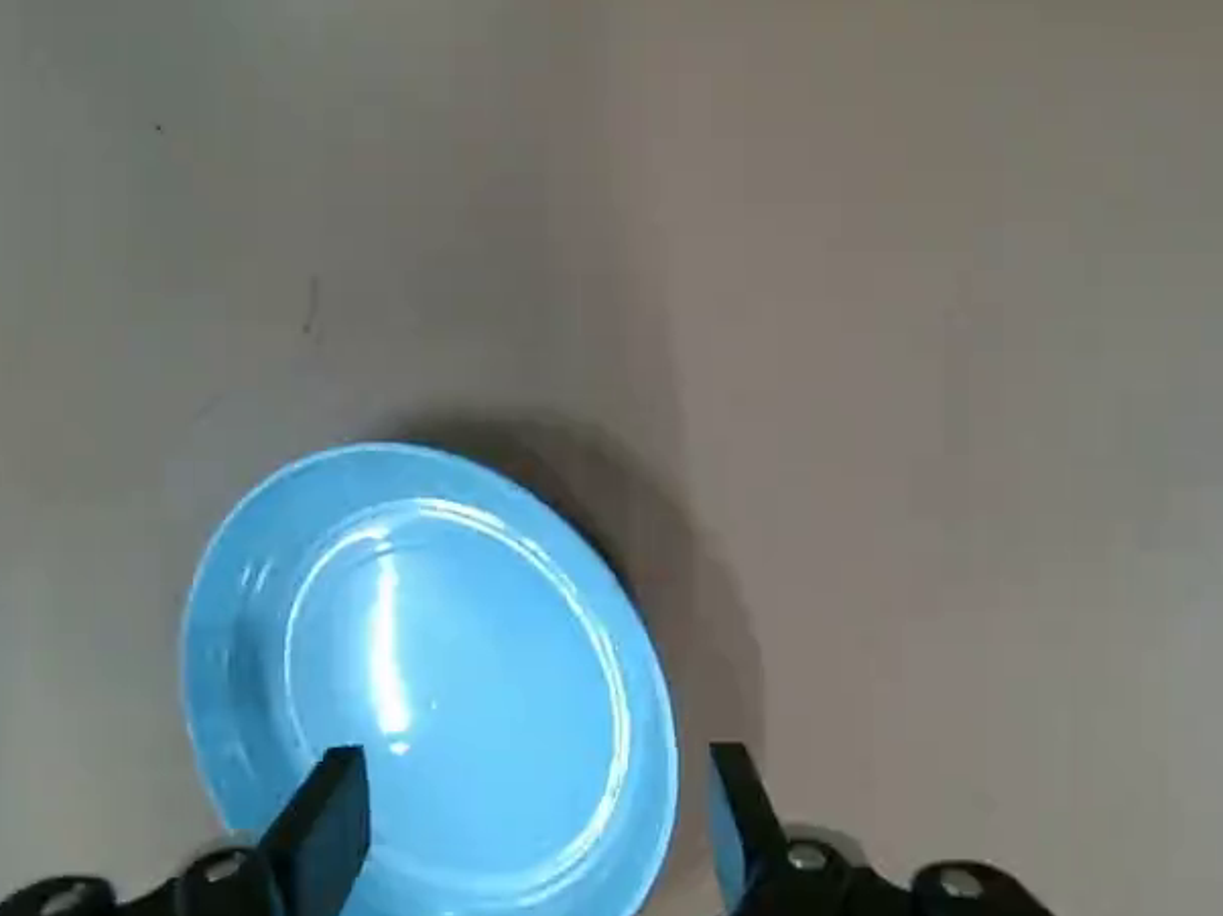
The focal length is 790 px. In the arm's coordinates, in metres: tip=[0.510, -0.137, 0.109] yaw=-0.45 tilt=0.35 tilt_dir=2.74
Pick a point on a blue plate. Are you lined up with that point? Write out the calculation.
Blue plate: at (391, 600)
Going straight down, the gripper lands at: (676, 616)
Error right in the image ≈ -0.106 m
Error up in the image ≈ -0.003 m
Image right, in the arm's axes = (cos(yaw), sin(yaw)) = (cos(-0.45), sin(-0.45)) = (0.900, -0.435)
Image up, in the arm's axes = (-sin(yaw), cos(yaw)) = (0.435, 0.900)
Move = error right * image right + error up * image up = -0.106 * (0.900, -0.435) + (-0.003) * (0.435, 0.900) = (-0.097, 0.043) m
New position = tip + move = (0.510, -0.137) + (-0.097, 0.043) = (0.413, -0.094) m
Distance to move = sqrt((-0.097)^2 + 0.043^2) = 0.106 m
Lined up (within 0.02 m)? 0.106 >= 0.02, so no
